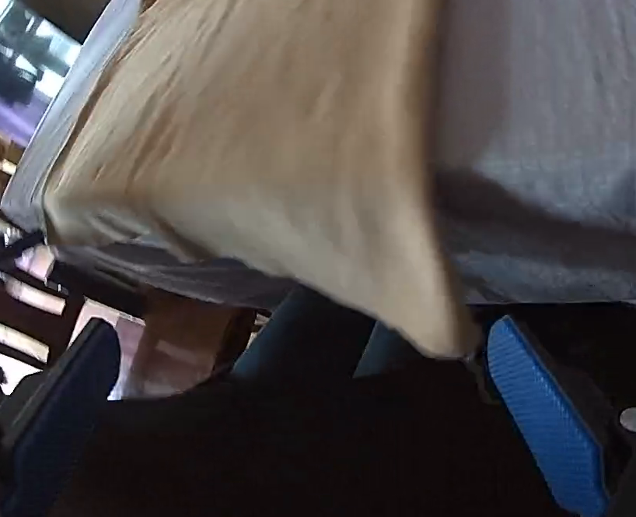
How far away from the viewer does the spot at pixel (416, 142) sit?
148 mm

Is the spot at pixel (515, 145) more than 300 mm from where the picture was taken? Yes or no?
no

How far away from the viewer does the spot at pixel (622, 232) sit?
128 mm

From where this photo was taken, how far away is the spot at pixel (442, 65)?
160 mm

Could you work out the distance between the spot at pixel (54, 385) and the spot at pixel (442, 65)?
157 mm

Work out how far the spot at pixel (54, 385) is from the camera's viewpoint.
85 mm

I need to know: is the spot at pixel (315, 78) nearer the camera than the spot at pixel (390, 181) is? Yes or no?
no

